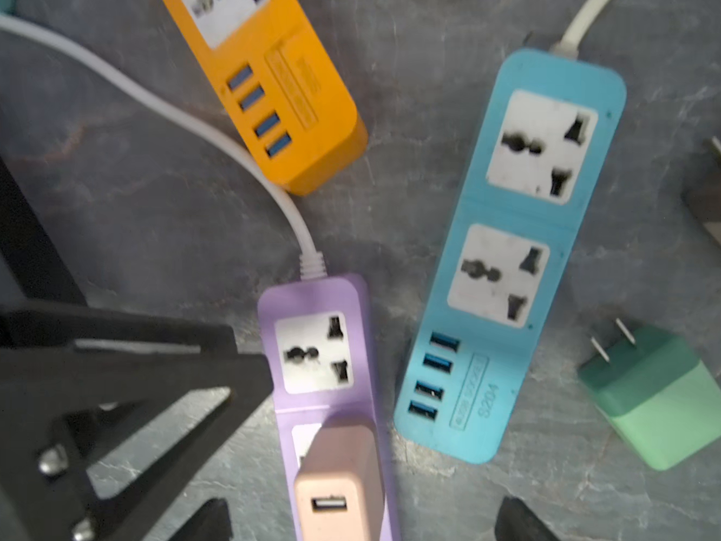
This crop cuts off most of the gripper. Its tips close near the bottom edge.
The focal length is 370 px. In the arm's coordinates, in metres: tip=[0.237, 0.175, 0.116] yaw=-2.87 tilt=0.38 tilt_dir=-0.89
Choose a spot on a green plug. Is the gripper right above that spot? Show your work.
Green plug: at (657, 394)
Spot straight below the gripper: (384, 399)
Offset right in the picture ≈ 0.115 m
Offset up in the picture ≈ 0.011 m
Picture right, in the arm's axes = (cos(yaw), sin(yaw)) = (cos(-2.87), sin(-2.87)) = (-0.963, -0.268)
Picture up, in the arm's axes = (-sin(yaw), cos(yaw)) = (0.268, -0.963)
Move = offset right × picture right + offset up × picture up = 0.115 × (-0.963, -0.268) + 0.011 × (0.268, -0.963) = (-0.108, -0.041) m
Target = tip + move = (0.237, 0.175) + (-0.108, -0.041) = (0.129, 0.134) m
Distance to move = √((-0.108)² + (-0.041)²) = 0.116 m
Lined up (within 0.02 m)? 0.116 ≥ 0.02, so no
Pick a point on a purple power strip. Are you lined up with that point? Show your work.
Purple power strip: at (340, 292)
Spot straight below the gripper: (384, 399)
Offset right in the picture ≈ -0.018 m
Offset up in the picture ≈ 0.050 m
Picture right, in the arm's axes = (cos(yaw), sin(yaw)) = (cos(-2.87), sin(-2.87)) = (-0.963, -0.268)
Picture up, in the arm's axes = (-sin(yaw), cos(yaw)) = (0.268, -0.963)
Move = offset right × picture right + offset up × picture up = -0.018 × (-0.963, -0.268) + 0.050 × (0.268, -0.963) = (0.031, -0.043) m
Target = tip + move = (0.237, 0.175) + (0.031, -0.043) = (0.268, 0.132) m
Distance to move = √(0.031² + (-0.043)²) = 0.053 m
Lined up (within 0.02 m)? 0.053 ≥ 0.02, so no
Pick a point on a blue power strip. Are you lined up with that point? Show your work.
Blue power strip: at (556, 100)
Spot straight below the gripper: (384, 399)
Offset right in the picture ≈ 0.067 m
Offset up in the picture ≈ 0.120 m
Picture right, in the arm's axes = (cos(yaw), sin(yaw)) = (cos(-2.87), sin(-2.87)) = (-0.963, -0.268)
Picture up, in the arm's axes = (-sin(yaw), cos(yaw)) = (0.268, -0.963)
Move = offset right × picture right + offset up × picture up = 0.067 × (-0.963, -0.268) + 0.120 × (0.268, -0.963) = (-0.032, -0.134) m
Target = tip + move = (0.237, 0.175) + (-0.032, -0.134) = (0.205, 0.041) m
Distance to move = √((-0.032)² + (-0.134)²) = 0.138 m
Lined up (within 0.02 m)? 0.138 ≥ 0.02, so no
